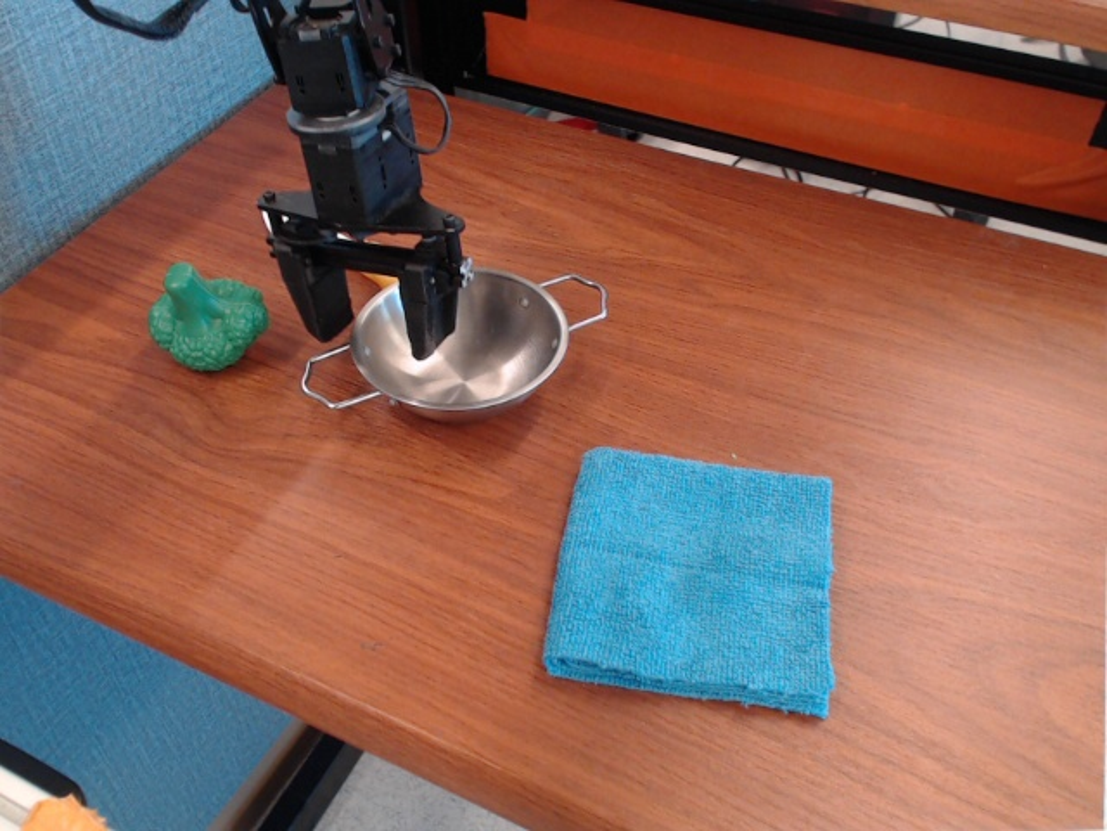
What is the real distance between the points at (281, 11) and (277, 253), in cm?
10.3
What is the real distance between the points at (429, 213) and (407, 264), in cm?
2.3
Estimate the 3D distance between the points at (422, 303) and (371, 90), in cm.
8.9
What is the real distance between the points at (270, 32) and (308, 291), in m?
0.12
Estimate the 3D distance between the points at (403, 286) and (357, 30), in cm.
10.4
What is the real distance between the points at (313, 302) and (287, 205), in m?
0.05
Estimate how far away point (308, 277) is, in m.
0.48
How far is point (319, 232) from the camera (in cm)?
48.0
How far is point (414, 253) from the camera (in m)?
0.46
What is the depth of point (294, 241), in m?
0.47
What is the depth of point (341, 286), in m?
0.50
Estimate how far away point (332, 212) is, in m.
0.45
